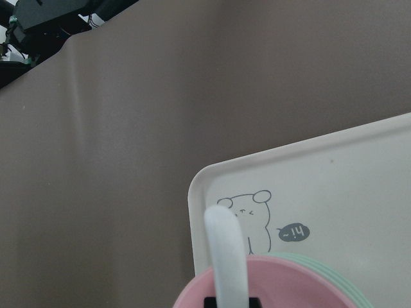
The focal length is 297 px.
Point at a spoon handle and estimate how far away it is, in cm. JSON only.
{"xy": [224, 257], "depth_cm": 20.5}
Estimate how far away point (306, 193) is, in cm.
27.4
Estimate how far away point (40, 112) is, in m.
0.529
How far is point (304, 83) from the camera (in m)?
0.298
